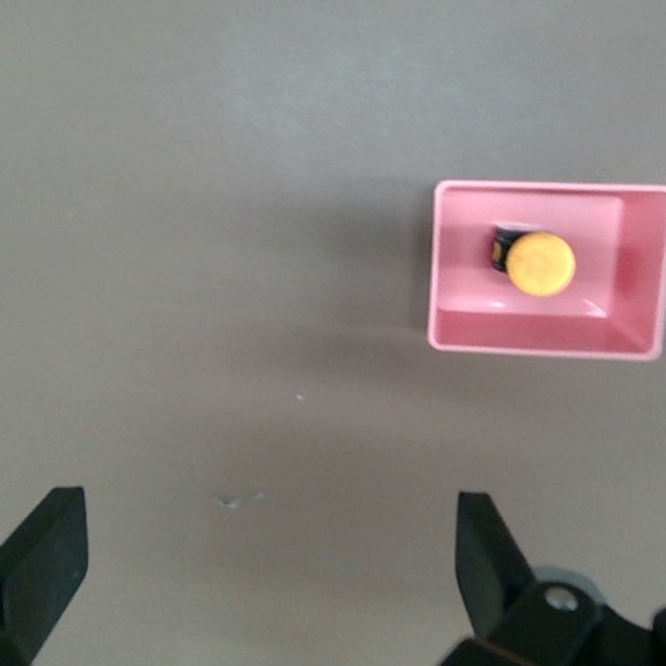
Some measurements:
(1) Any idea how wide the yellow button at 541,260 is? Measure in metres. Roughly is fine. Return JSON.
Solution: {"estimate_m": 0.04}
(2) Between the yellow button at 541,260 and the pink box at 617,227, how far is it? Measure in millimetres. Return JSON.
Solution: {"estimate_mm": 106}
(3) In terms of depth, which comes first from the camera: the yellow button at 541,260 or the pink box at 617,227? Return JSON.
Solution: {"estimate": "yellow button"}
